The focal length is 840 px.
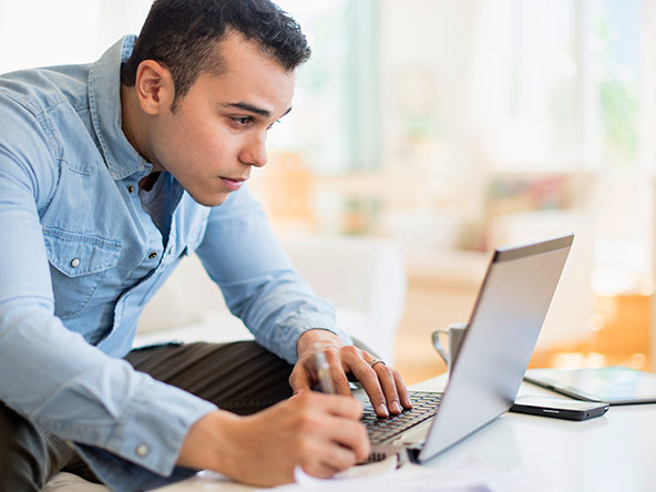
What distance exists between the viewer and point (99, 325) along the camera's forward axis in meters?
1.20

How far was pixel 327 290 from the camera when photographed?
231 centimetres

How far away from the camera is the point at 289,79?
1.10m

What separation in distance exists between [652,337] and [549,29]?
313cm

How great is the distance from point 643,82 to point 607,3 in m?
0.78

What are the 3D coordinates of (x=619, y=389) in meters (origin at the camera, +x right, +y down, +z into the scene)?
(0.40, 0.20, 1.17)

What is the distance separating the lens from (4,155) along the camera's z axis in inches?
36.1

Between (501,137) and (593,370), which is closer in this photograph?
(593,370)

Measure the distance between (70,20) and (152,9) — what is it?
1977 millimetres

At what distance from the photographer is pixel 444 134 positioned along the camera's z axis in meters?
5.90

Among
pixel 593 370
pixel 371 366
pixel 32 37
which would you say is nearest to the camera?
pixel 371 366

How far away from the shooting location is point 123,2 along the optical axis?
315 cm

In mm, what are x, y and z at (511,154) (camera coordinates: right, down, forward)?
(1070, -534, 4953)

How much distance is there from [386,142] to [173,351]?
493 centimetres

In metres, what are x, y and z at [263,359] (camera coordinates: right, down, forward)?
(-0.10, 0.17, 1.28)

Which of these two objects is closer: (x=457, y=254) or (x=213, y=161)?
(x=213, y=161)

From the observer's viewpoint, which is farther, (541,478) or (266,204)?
(266,204)

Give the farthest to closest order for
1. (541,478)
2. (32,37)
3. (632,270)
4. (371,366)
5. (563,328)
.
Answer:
(632,270) > (563,328) > (32,37) > (371,366) > (541,478)

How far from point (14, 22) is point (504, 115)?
11.9 ft

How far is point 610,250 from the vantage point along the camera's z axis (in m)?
4.88

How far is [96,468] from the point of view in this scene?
769mm

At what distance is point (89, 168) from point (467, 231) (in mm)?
3071

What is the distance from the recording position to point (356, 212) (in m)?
6.33
